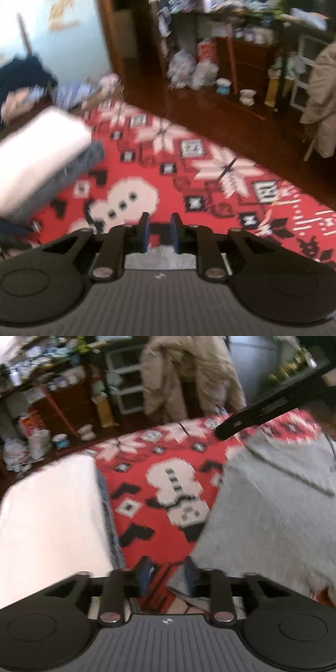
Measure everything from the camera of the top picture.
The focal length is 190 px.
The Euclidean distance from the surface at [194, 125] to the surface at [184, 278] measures 126.8 cm.
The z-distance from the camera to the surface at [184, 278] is 5.3 cm.
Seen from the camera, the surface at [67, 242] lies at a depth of 6.9 cm.
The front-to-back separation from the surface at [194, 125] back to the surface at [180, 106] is 19.2 cm.
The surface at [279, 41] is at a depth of 100.8 cm.
